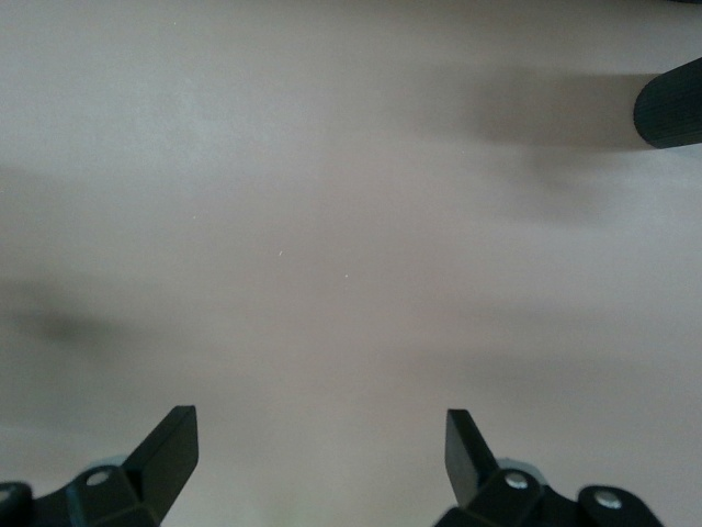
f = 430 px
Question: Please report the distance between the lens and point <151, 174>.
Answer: 58.8 centimeters.

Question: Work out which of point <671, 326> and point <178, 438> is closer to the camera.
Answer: Point <178, 438>.

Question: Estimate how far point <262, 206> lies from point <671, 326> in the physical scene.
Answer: 60.7 centimeters.

